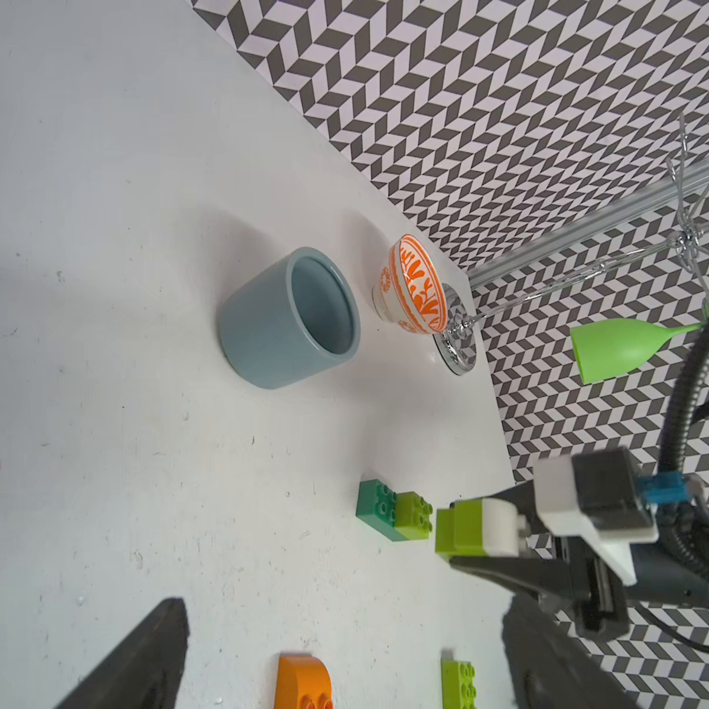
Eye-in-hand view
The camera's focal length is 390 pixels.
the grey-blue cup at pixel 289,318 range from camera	0.244 metres
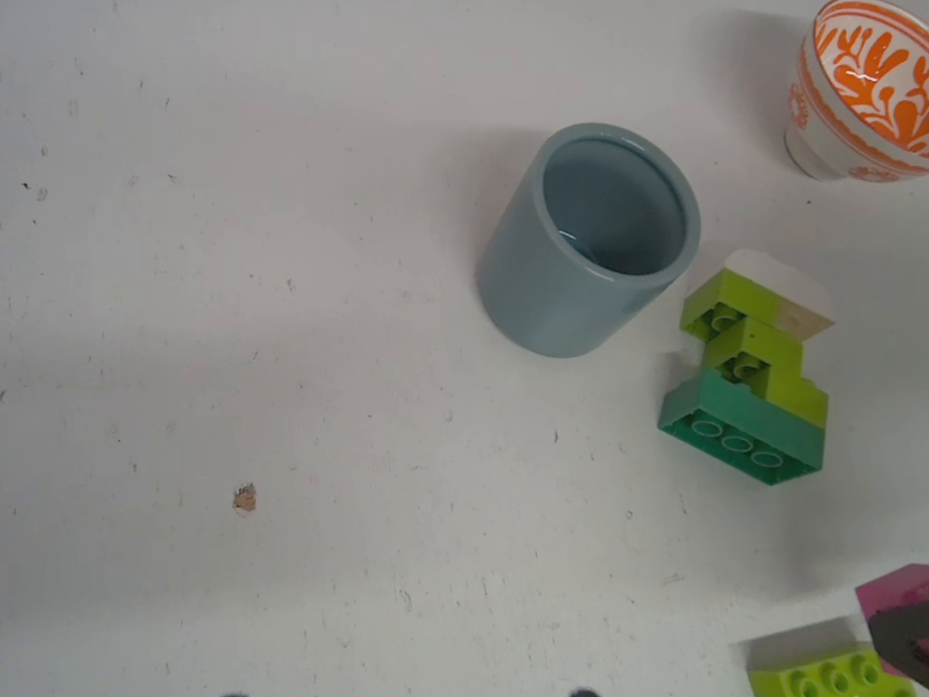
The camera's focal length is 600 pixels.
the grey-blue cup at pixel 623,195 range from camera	0.282 metres
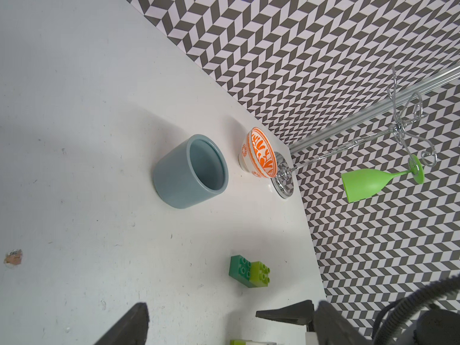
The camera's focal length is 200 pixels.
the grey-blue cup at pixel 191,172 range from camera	0.231 metres
